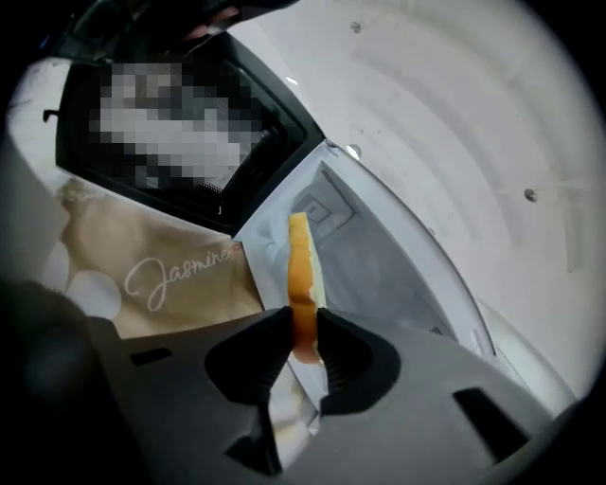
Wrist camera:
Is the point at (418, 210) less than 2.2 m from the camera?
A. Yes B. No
B. No
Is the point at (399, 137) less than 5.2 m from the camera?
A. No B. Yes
B. Yes
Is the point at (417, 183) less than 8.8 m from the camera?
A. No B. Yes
B. Yes
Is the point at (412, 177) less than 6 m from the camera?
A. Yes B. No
A. Yes
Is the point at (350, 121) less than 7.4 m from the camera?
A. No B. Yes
B. Yes
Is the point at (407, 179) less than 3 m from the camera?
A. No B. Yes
A. No
